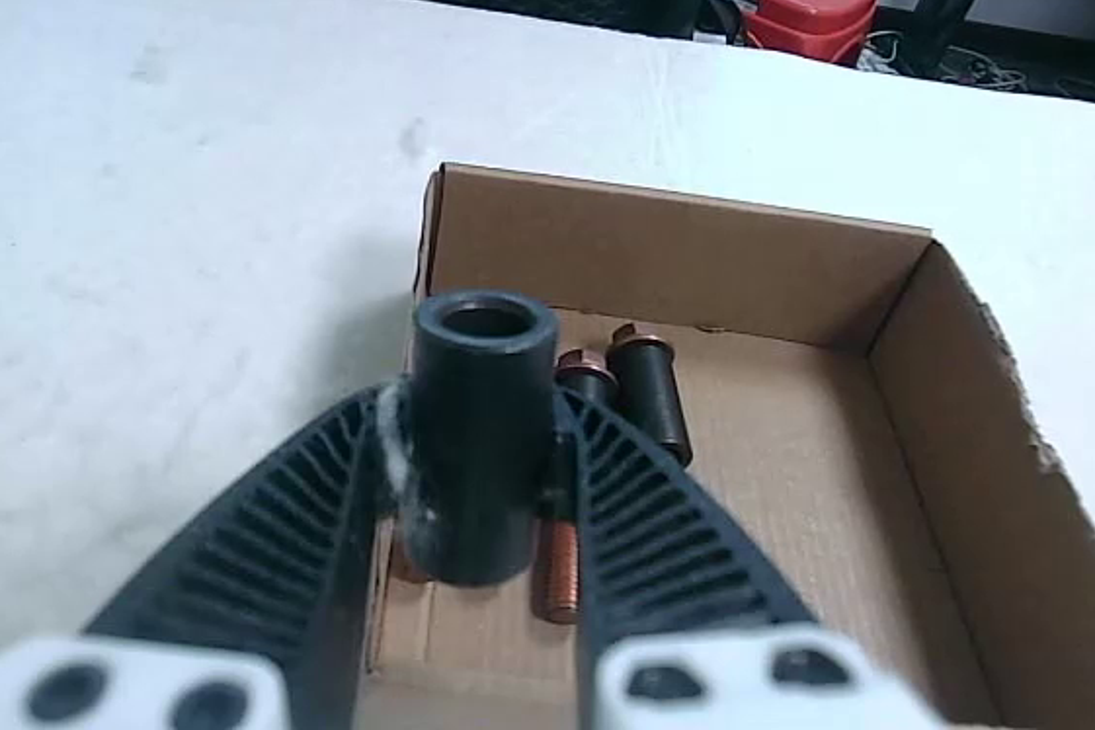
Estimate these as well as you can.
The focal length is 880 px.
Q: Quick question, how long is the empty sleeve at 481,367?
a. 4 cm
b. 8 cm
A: a.
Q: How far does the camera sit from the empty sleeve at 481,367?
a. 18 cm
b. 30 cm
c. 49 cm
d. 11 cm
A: d.
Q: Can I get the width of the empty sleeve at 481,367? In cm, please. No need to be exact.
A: 2 cm.
